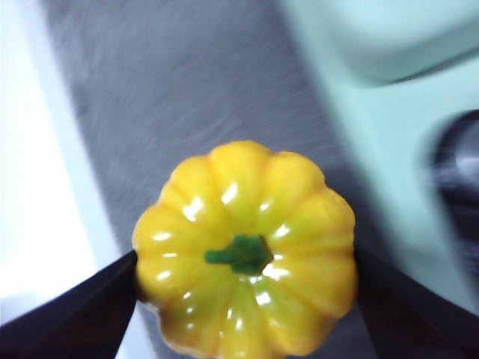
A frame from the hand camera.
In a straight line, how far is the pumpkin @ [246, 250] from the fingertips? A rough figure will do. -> 1 inch
